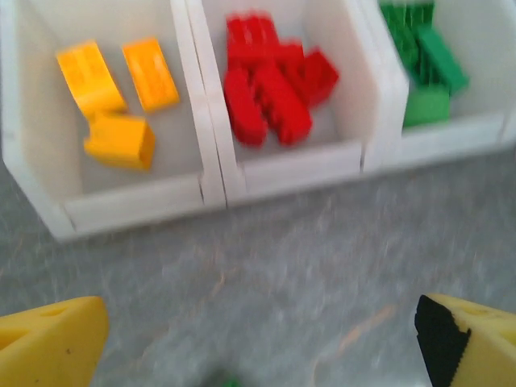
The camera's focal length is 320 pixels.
In the gripper's forward direction, the gap from the tips to the containers at (133,211) measures 12.2cm.
The side of the gripper that the containers at (133,211) is on is the left.
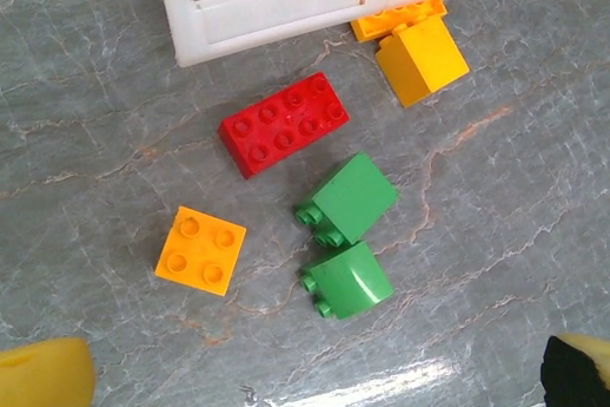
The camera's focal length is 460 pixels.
In the gripper's forward direction, the gap from the tips to the orange plate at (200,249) measures 10.0cm.
The side of the gripper that the orange plate is on is the left.
